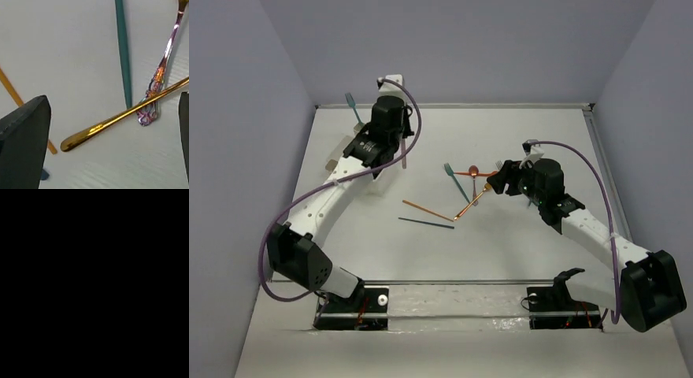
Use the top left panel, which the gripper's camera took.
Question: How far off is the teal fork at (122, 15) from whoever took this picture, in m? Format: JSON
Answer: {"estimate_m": 0.322}

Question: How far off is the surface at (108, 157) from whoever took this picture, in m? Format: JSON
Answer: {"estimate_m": 0.314}

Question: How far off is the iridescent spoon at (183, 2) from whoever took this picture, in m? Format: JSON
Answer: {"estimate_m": 0.283}

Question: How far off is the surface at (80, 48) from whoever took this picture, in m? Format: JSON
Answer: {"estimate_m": 0.346}

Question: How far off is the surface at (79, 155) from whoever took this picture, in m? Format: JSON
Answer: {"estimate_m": 0.329}

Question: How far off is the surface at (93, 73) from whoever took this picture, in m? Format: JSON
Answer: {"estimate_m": 0.334}

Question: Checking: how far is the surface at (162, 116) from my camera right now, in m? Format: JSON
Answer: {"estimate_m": 0.293}

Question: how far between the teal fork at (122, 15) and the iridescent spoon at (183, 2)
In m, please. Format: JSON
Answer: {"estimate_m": 0.062}

